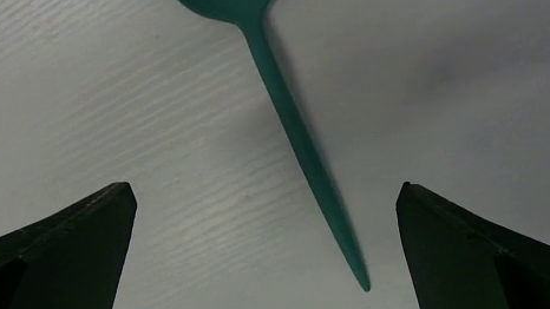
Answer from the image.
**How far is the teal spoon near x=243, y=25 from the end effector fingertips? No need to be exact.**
6 cm.

